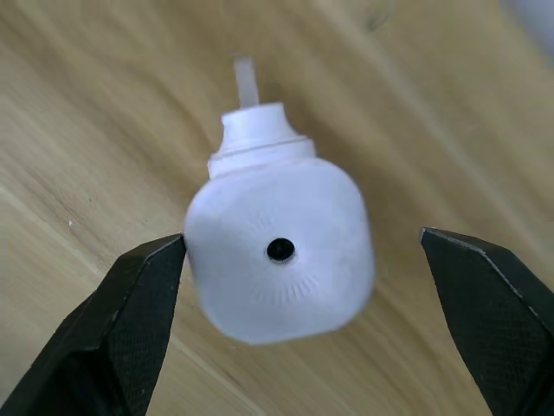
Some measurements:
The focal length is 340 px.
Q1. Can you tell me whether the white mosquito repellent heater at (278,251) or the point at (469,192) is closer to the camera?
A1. the white mosquito repellent heater at (278,251)

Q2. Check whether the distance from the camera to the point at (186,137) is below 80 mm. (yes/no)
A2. no

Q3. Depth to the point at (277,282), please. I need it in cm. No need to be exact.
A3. 10 cm

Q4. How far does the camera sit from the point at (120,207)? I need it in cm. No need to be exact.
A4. 13 cm

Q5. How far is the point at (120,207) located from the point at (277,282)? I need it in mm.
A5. 76 mm

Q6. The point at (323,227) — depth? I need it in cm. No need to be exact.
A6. 9 cm

